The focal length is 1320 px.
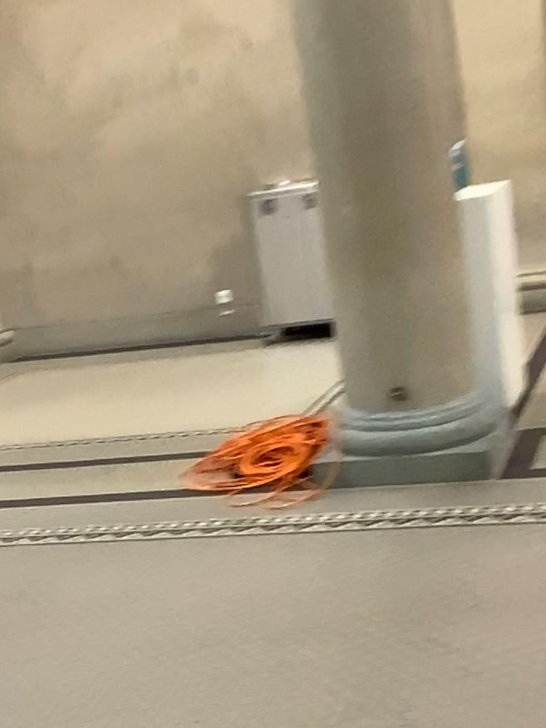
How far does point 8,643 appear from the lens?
4.12 meters

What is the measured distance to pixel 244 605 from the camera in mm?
4153

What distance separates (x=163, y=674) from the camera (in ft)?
12.2

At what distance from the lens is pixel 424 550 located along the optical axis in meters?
4.40

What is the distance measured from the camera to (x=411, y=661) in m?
3.55
